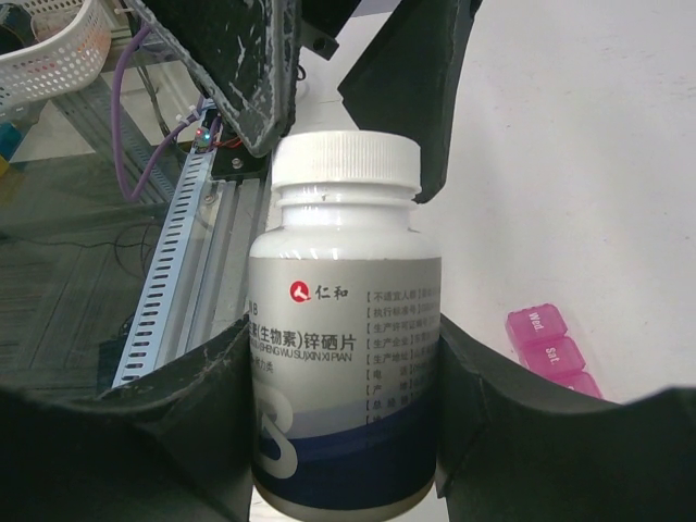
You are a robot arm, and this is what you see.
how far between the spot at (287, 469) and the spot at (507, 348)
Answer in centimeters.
29
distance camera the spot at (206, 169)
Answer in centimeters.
53
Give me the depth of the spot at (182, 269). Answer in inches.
18
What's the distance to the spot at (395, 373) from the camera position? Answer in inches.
4
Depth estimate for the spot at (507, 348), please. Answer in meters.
0.34
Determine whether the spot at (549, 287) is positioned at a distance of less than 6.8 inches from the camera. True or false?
false
